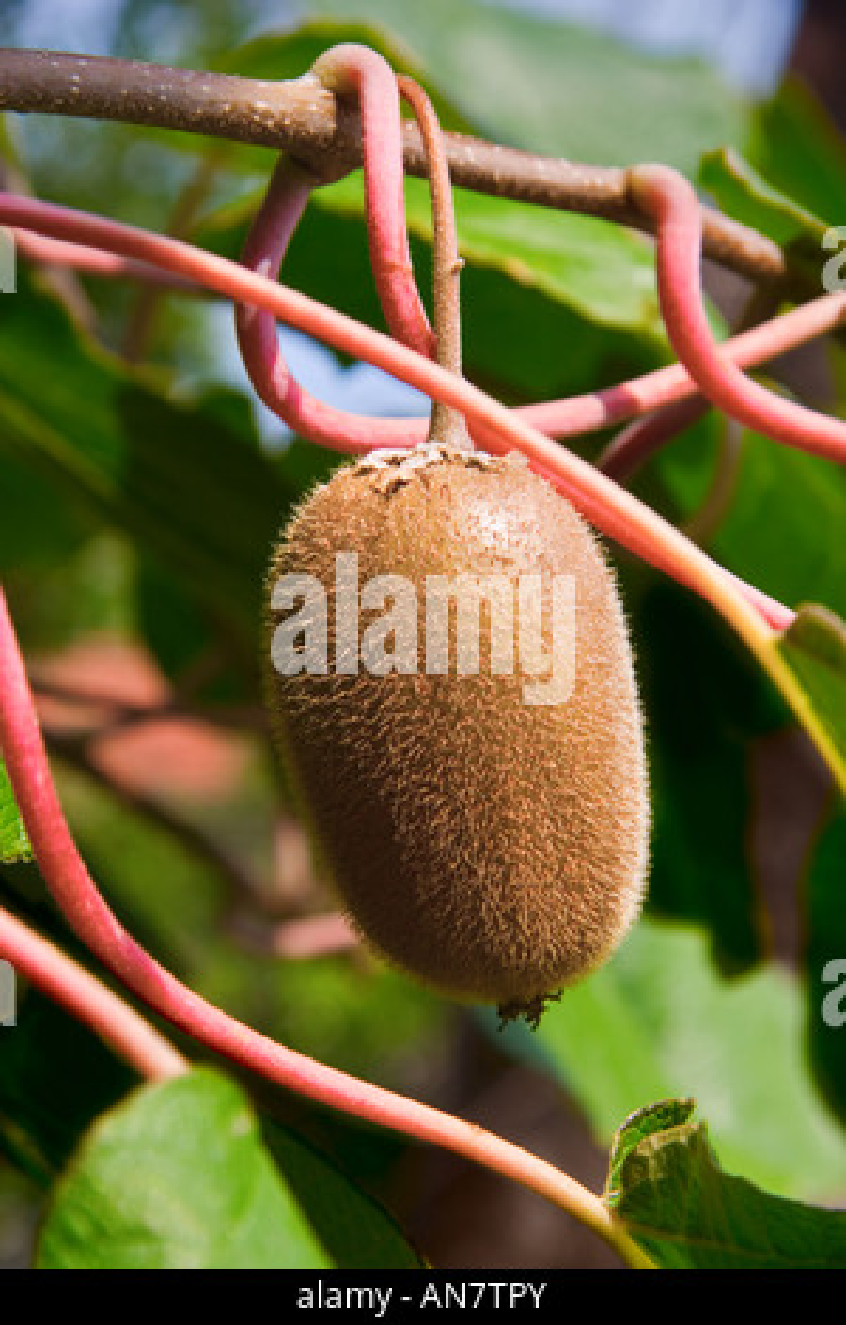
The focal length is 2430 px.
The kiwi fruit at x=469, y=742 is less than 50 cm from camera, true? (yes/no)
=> yes
